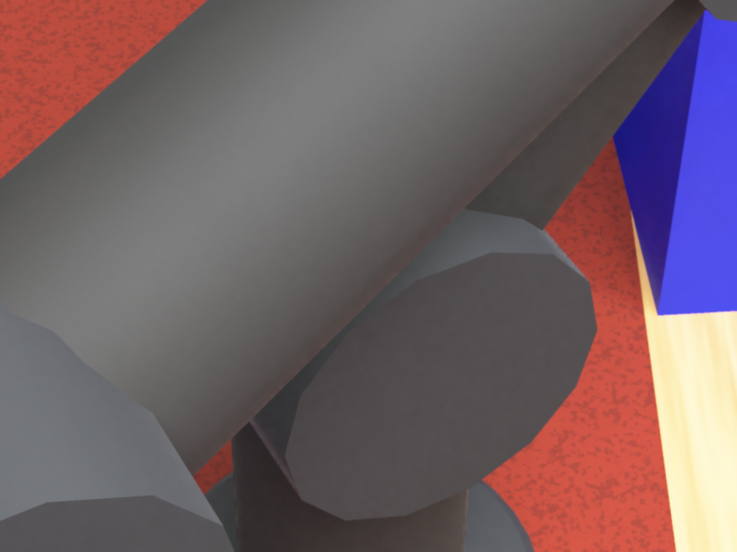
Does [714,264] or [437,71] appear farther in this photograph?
[714,264]

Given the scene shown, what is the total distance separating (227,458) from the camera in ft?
2.532

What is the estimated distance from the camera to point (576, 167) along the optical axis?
0.553 metres

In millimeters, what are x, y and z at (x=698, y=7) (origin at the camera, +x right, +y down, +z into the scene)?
(84, -68, 536)

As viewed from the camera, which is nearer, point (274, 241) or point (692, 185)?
point (274, 241)

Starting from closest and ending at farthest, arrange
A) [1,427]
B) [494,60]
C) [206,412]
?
1. [1,427]
2. [206,412]
3. [494,60]

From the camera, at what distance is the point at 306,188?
427mm

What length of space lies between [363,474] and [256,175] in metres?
0.162

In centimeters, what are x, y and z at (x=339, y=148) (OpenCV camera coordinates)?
(-0.6, -2.6, 43.1)

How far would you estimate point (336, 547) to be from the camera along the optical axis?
0.622 meters

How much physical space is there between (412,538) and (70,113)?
13.55 inches

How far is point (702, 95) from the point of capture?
0.743 metres

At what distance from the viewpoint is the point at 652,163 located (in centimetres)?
81.7

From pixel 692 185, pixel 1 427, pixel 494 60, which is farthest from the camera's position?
pixel 692 185

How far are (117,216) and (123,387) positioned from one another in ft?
0.111

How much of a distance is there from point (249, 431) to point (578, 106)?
5.64 inches

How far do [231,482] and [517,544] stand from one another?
0.099m

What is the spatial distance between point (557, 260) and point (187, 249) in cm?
15.6

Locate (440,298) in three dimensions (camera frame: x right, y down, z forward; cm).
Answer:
(1.8, 0.6, 53.2)

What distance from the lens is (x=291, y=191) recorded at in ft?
1.395

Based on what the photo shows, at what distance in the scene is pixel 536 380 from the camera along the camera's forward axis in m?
0.577

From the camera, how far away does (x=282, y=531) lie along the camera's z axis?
0.626 meters
